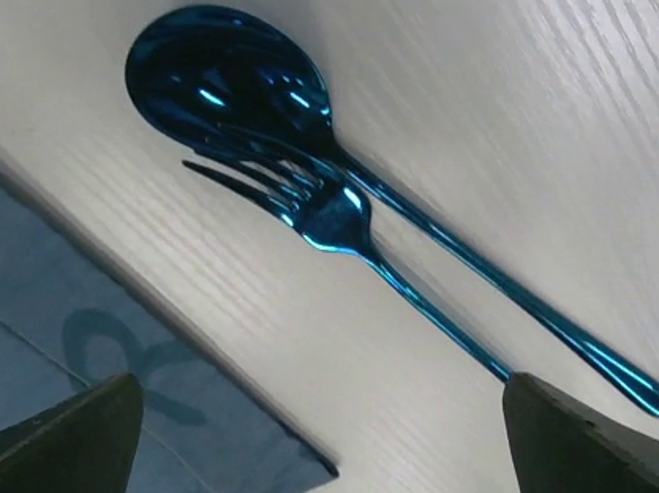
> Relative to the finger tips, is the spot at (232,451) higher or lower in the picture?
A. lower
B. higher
A
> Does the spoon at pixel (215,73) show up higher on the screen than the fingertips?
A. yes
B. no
A
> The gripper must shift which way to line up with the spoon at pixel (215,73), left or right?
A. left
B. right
A
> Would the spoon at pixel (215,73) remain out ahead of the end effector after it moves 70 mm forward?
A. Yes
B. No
B
